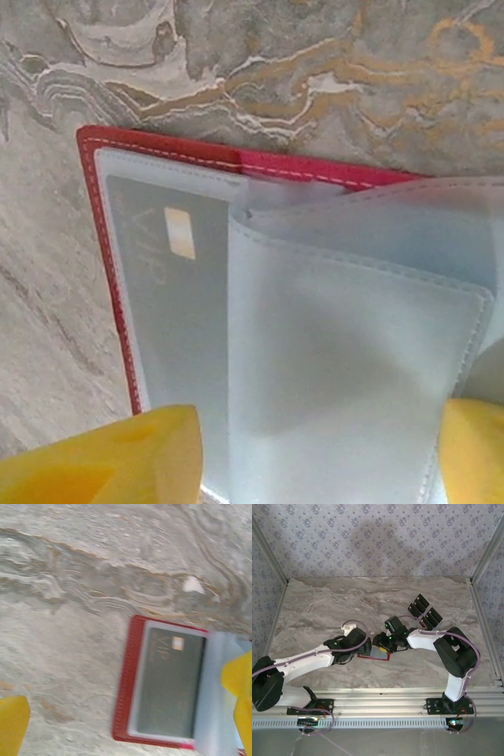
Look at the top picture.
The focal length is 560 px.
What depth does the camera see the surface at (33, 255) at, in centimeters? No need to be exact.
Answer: Estimated at 22 centimeters.
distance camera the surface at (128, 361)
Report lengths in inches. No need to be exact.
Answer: That's 7 inches.
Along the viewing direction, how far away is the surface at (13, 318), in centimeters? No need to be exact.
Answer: Somewhere near 26 centimeters.
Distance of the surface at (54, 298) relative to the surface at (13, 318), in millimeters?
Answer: 56 millimeters
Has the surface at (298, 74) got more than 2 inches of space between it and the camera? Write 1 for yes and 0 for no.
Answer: 1
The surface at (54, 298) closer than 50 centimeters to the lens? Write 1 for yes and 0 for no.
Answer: 1
